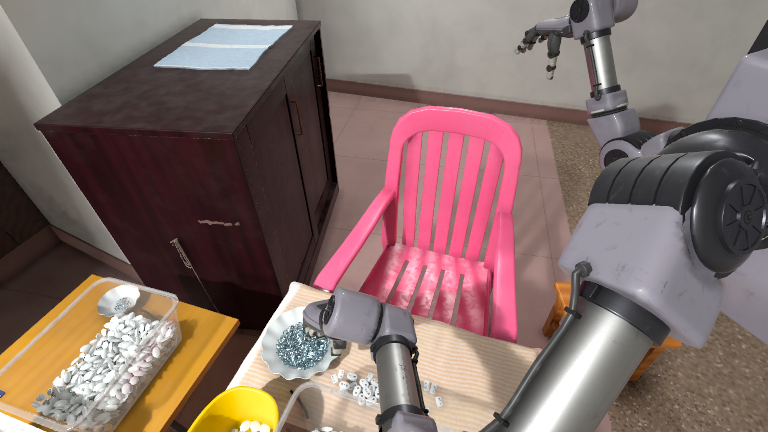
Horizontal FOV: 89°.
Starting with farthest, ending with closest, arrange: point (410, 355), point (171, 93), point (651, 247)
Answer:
1. point (171, 93)
2. point (410, 355)
3. point (651, 247)

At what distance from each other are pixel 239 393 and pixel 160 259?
734mm

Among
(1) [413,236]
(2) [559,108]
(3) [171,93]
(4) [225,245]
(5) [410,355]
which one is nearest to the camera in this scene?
(5) [410,355]

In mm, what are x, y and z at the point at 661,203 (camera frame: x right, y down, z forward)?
(211, -9, 295)

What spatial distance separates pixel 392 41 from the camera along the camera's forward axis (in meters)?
2.612

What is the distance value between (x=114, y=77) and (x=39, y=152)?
433 millimetres

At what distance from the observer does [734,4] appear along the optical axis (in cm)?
195.2

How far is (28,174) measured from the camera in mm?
1474

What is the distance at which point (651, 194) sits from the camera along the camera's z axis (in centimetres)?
30.3

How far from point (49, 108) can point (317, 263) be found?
101.9 centimetres

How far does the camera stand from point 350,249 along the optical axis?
1.073m

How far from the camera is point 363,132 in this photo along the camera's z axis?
2.527m

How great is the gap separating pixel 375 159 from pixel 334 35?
1.060 m

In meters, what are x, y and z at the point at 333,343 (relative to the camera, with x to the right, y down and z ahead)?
(-0.093, 0.235, 0.715)

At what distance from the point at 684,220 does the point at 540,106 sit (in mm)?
2531

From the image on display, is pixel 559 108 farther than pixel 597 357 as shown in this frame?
Yes

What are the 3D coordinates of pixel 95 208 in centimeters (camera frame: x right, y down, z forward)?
(-81.6, -2.1, 110.0)

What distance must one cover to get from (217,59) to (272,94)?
0.264 meters

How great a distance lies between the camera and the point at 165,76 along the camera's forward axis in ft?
3.680

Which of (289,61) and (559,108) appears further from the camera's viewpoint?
(559,108)

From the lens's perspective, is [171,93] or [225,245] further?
[225,245]

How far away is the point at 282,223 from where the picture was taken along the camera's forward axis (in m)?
1.273

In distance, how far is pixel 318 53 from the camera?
1.582 metres
